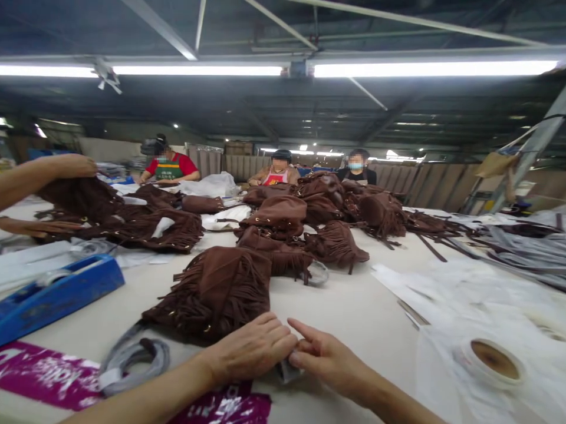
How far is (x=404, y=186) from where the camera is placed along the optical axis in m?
6.99

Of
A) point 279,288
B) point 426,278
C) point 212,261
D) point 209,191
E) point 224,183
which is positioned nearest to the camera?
point 212,261

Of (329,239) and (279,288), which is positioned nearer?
(279,288)

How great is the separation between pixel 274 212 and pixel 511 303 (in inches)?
27.64

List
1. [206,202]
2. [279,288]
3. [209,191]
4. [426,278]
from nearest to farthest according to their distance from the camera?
[279,288] < [426,278] < [206,202] < [209,191]

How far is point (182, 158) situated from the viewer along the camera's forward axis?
1920 millimetres

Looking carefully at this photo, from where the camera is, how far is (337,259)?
575 mm

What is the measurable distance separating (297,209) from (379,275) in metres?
0.39

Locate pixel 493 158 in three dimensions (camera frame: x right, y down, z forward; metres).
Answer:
(1.291, -0.438, 1.166)

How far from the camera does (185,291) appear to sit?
40.1cm

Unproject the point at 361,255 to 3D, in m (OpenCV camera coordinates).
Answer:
(0.262, 0.194, 0.627)

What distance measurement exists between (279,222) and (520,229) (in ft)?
4.18

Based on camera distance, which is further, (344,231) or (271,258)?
(344,231)

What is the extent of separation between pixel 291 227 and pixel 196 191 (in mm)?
1019

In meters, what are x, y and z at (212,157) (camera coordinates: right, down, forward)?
(-1.156, -1.200, 3.012)

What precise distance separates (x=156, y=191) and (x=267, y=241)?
0.89m

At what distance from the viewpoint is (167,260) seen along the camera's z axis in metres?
0.57

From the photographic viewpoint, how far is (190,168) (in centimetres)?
197.4

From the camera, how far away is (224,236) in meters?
0.76

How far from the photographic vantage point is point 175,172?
1.93 m

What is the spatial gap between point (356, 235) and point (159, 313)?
80.2 centimetres

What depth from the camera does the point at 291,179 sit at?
1921 mm

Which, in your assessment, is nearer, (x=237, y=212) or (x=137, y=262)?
(x=137, y=262)
